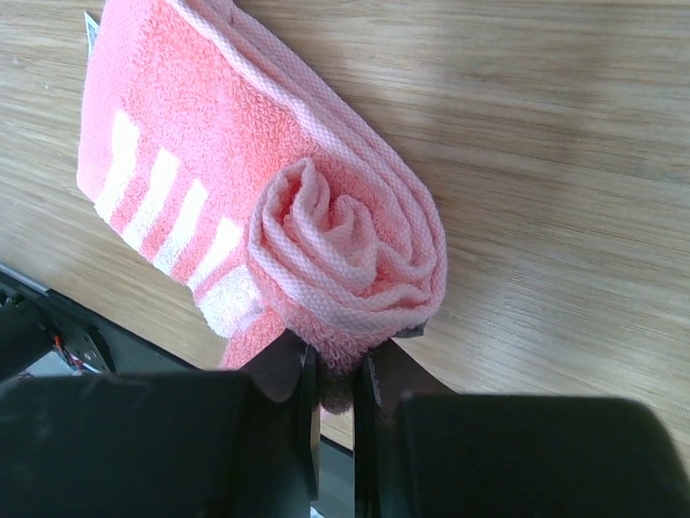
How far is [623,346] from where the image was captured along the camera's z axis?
0.126m

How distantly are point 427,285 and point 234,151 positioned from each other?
0.270 ft

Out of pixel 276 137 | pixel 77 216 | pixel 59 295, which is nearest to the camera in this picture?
pixel 276 137

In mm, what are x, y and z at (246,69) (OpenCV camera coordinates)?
(-31, -59, 130)

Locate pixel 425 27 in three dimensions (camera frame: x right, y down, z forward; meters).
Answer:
(0.020, -0.058, 0.105)

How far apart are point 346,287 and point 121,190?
0.125 meters

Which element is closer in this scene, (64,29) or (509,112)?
(509,112)

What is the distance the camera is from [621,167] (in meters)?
0.100

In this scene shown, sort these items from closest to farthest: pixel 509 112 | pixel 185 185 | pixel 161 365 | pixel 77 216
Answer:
pixel 509 112 → pixel 185 185 → pixel 77 216 → pixel 161 365

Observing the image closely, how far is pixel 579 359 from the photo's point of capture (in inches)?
5.36

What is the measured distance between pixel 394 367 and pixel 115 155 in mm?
150

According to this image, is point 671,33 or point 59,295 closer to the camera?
point 671,33

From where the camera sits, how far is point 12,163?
276 millimetres

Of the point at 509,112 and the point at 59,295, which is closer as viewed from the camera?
the point at 509,112

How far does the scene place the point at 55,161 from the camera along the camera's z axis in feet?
0.798

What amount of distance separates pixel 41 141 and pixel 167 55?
0.149m

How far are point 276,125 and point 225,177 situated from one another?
32 millimetres

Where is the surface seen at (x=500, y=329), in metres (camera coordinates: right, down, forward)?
(0.053, 0.025, 0.146)

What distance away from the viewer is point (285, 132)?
13.6 centimetres

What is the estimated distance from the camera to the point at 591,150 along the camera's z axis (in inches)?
3.97

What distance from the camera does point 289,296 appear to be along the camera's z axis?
0.352 ft

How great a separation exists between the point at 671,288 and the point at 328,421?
0.193 metres

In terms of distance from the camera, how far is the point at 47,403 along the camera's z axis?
1.35 inches
